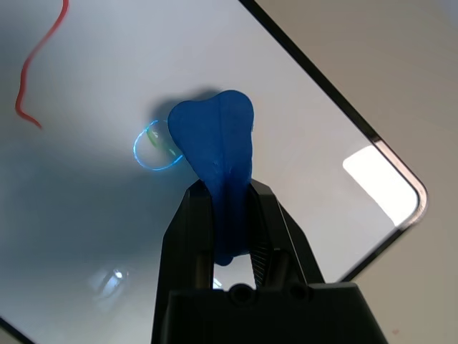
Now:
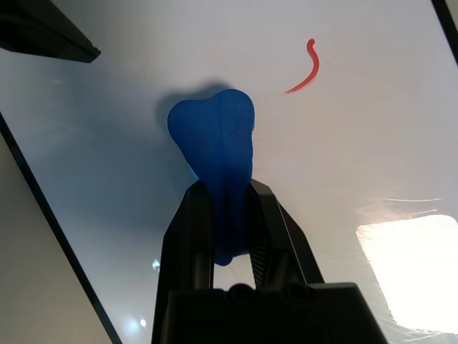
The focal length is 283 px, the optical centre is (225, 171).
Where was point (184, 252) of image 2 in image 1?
on the gripper
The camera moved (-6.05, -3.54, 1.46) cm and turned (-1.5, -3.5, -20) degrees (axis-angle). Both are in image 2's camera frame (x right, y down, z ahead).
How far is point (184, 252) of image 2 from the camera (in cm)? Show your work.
In image 1: it moves with the camera, so can't triangulate
Depth by eye: about 8.4 cm
